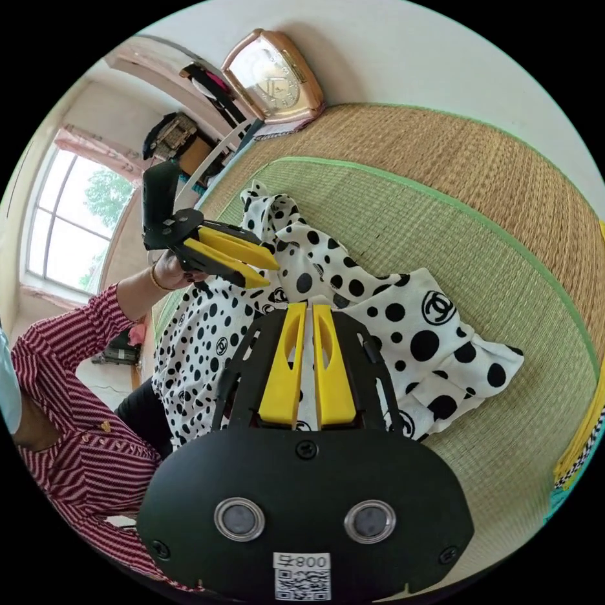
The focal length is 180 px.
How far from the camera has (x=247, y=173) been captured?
480 mm

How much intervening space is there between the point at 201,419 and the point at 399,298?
0.403 meters

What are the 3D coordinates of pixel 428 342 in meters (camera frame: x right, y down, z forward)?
(0.114, 0.036, 0.139)

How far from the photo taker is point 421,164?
19.0 centimetres

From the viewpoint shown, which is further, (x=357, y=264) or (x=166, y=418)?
(x=166, y=418)

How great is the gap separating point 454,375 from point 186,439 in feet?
1.675

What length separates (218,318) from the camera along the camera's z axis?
13.60 inches

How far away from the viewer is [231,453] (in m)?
0.040

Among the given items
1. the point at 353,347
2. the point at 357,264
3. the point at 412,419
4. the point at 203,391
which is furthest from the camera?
the point at 203,391

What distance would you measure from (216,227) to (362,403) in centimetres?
22.3

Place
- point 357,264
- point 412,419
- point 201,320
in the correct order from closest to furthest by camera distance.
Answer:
point 412,419
point 357,264
point 201,320

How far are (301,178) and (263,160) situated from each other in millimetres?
251

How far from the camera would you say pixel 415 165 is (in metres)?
0.195

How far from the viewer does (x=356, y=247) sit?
0.220m

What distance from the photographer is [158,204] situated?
0.153 metres

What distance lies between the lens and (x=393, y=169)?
0.707 feet

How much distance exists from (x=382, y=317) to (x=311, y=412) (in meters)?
0.136

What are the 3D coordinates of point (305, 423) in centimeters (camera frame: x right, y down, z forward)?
(0.3, 14.5, 18.9)

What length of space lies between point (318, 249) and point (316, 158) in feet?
0.780

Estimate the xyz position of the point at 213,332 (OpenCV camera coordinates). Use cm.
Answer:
(-18.1, 6.0, 34.1)

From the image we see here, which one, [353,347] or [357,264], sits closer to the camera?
[353,347]

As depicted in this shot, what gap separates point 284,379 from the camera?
71 millimetres

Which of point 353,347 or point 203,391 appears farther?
point 203,391
